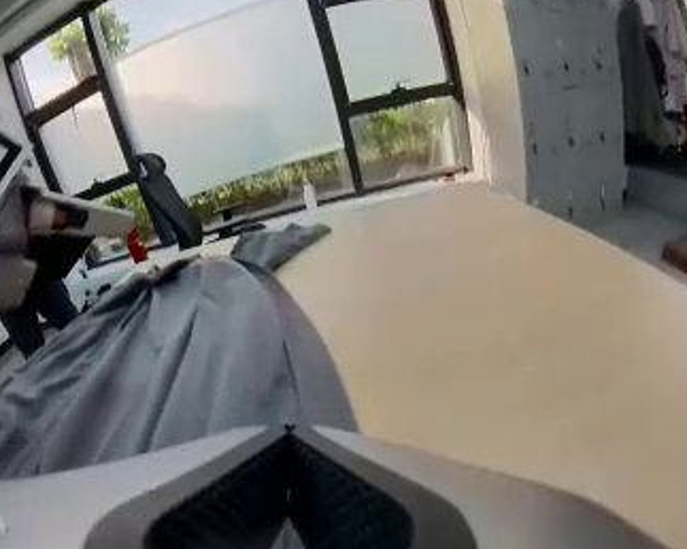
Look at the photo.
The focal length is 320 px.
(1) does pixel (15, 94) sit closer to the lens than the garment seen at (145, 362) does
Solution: no
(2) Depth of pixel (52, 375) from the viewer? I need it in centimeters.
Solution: 35.0
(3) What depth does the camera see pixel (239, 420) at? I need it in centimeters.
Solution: 27.5
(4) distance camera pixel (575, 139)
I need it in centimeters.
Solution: 171.3
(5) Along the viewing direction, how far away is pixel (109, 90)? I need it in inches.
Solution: 72.4
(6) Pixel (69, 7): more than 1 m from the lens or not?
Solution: yes
